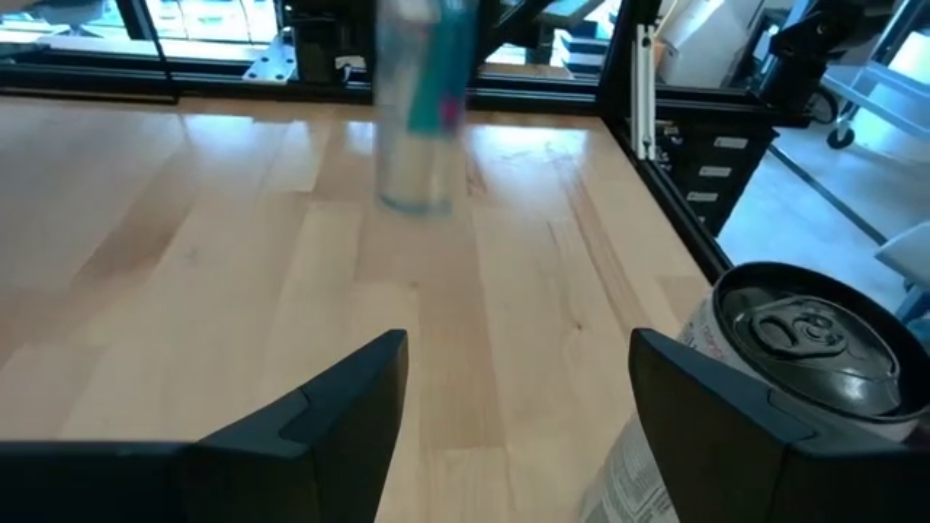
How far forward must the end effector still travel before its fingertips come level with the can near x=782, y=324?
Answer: 0.018 metres
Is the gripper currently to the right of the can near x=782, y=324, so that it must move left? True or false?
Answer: false
